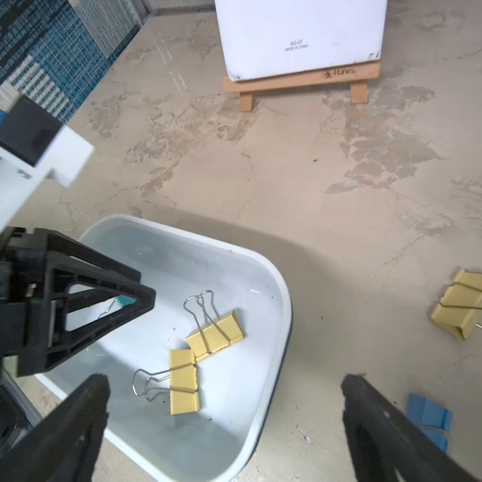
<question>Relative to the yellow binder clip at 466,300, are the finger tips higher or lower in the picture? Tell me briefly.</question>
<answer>In the picture, the finger tips appear lower than the yellow binder clip at 466,300.</answer>
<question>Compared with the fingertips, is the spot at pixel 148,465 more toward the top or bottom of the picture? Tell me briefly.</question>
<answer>The spot at pixel 148,465 is closer to the bottom edge than the fingertips.</answer>
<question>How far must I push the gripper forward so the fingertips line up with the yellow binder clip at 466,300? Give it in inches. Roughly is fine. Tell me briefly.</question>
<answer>Around 5 inches forward.</answer>
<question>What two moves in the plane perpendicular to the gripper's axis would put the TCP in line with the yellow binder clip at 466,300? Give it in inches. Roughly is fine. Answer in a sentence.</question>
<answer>Go 8 inches right and 2 inches down.</answer>
